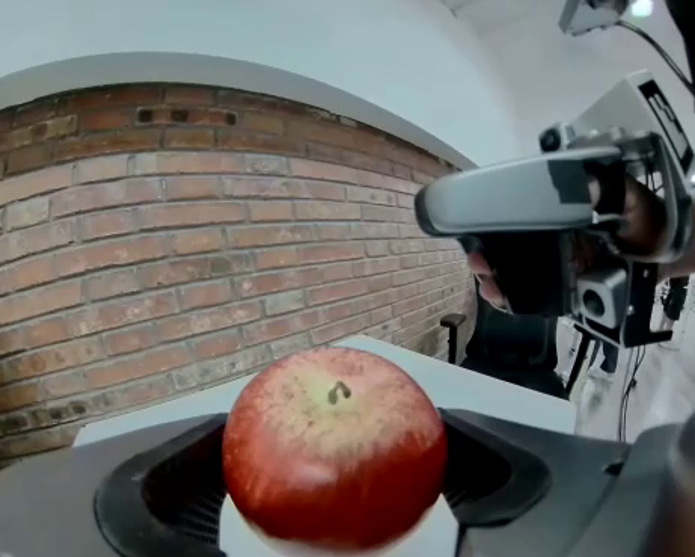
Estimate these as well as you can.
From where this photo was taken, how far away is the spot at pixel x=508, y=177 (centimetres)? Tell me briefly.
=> 7.2 centimetres, roughly.
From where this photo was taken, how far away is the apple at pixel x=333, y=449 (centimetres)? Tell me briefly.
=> 6.1 centimetres, roughly.
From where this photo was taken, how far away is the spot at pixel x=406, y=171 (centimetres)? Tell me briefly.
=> 85.6 centimetres, roughly.
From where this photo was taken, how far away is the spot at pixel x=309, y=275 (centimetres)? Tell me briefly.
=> 59.4 centimetres, roughly.
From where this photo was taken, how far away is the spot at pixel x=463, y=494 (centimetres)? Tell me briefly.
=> 6.6 centimetres, roughly.
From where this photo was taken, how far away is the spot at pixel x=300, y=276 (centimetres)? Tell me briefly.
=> 57.7 centimetres, roughly.
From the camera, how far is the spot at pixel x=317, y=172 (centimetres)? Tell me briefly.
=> It's roughly 59.9 centimetres from the lens.
